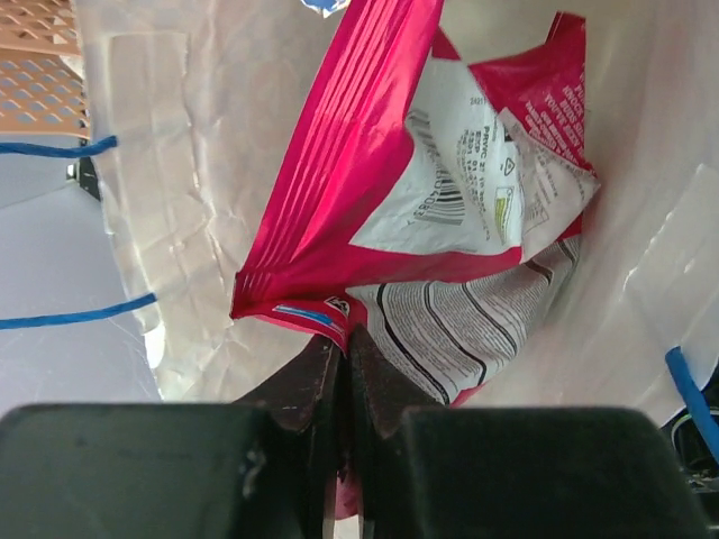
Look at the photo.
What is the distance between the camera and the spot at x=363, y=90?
The depth is 10.8cm.
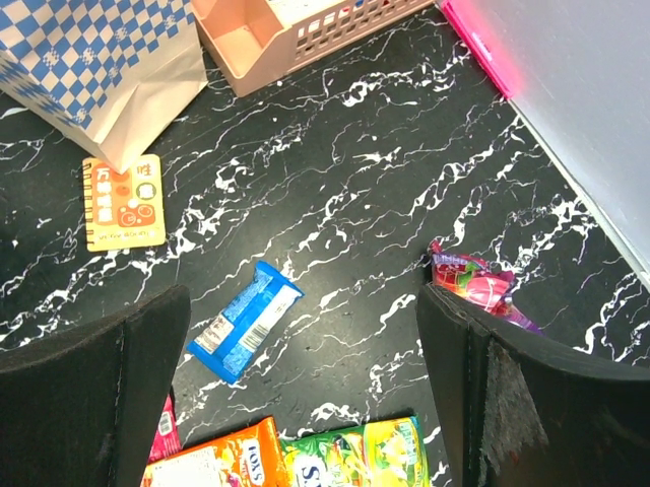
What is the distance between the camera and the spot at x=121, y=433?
The depth is 9.6cm.
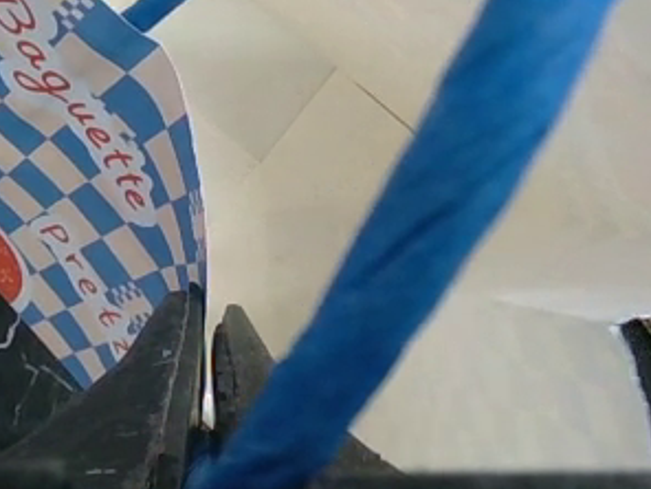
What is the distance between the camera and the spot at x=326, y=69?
The depth is 40.2cm.
